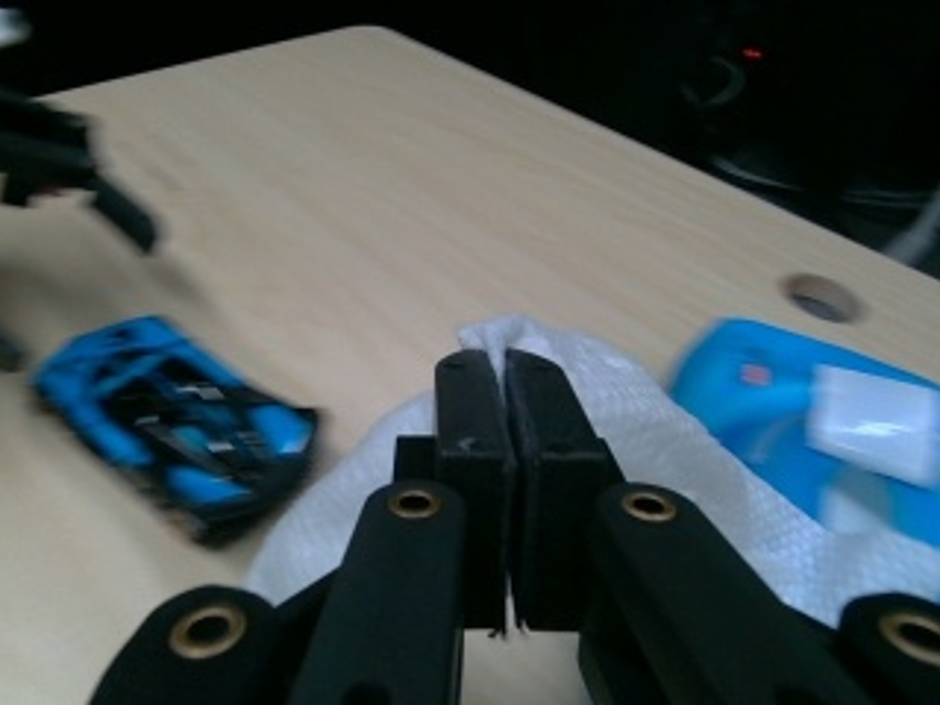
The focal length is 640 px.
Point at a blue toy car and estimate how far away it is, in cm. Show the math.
Location: (201, 439)
Endpoints: (125, 475), (223, 366)
Apparent span = sqrt((223 - 125)^2 + (475 - 366)^2) = 147 px
Actual span: about 6.2 cm
Depth = focal length * actual span / apparent span = 640 * 6.2 / 147 = 27.0 cm
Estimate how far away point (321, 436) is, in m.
0.297
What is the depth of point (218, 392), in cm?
28.4
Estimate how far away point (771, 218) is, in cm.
46.0
